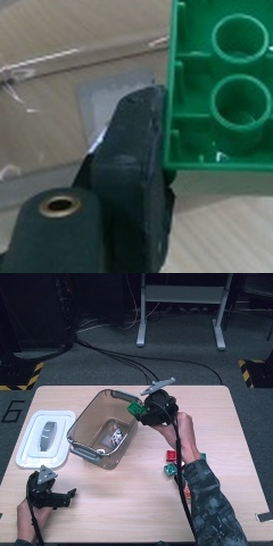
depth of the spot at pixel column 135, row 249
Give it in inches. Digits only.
3

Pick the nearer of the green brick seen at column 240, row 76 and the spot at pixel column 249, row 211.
green brick seen at column 240, row 76

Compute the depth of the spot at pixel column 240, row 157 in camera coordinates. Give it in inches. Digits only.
4

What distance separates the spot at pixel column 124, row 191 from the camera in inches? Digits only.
3

